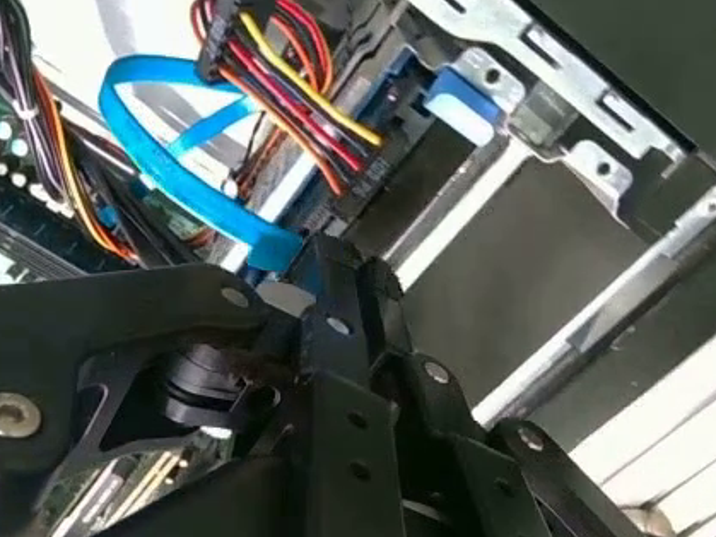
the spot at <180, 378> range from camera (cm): 10
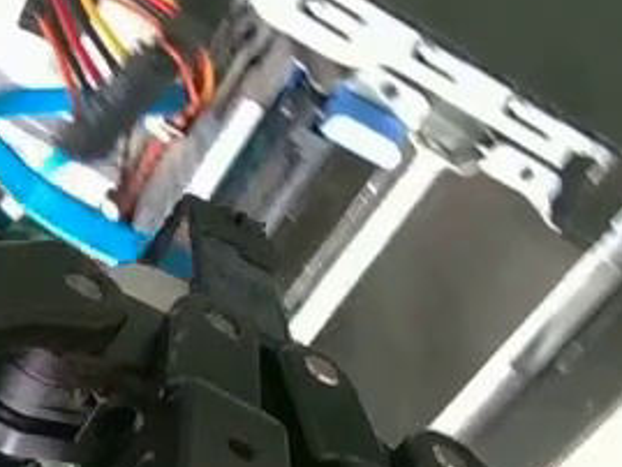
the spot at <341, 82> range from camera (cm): 20
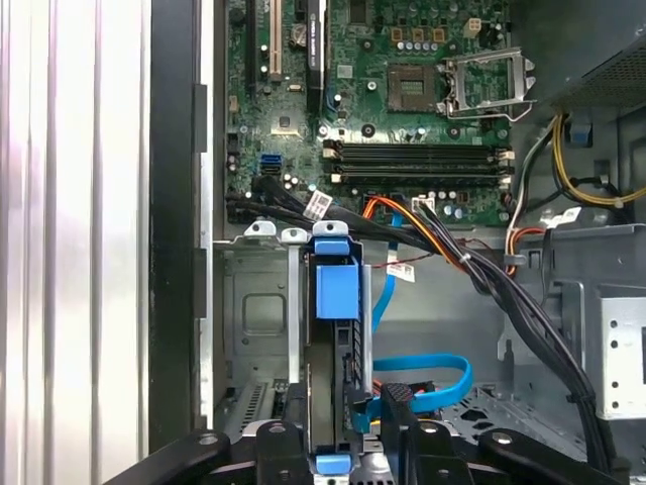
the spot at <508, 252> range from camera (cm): 33
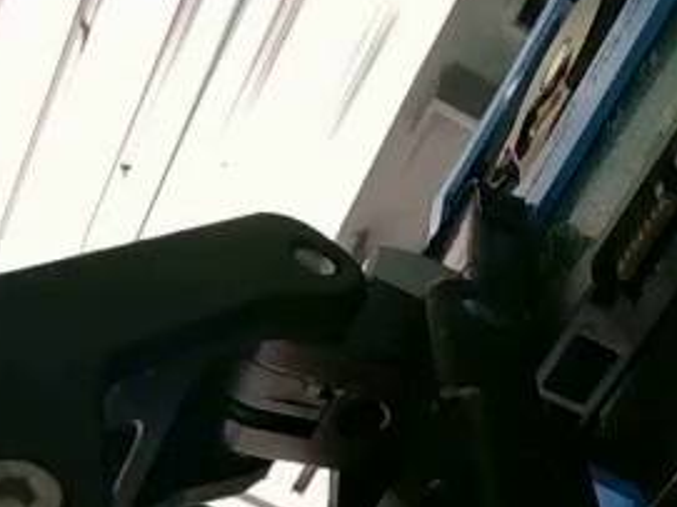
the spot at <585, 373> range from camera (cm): 12
